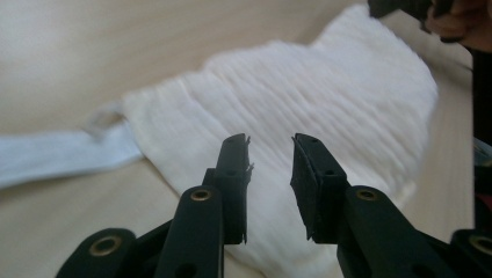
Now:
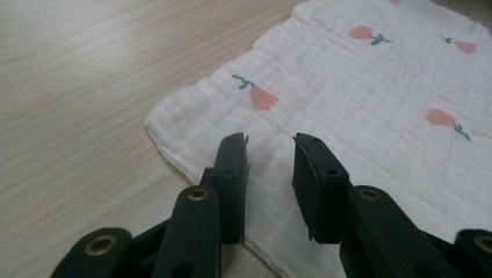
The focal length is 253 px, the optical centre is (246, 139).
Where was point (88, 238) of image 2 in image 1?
on the gripper
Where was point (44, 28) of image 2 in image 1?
out of view
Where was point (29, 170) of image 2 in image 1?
out of view
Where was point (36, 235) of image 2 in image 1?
out of view
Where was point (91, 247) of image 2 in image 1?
on the gripper
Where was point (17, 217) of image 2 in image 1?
out of view
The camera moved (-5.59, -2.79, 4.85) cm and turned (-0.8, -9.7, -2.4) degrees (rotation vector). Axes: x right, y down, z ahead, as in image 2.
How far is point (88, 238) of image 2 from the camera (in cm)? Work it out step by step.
In image 1: it moves with the camera, so can't triangulate
Depth by eye ~ 5.6 cm
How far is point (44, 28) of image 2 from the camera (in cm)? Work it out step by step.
In image 1: out of view, so can't triangulate
Depth by eye ~ 14.4 cm
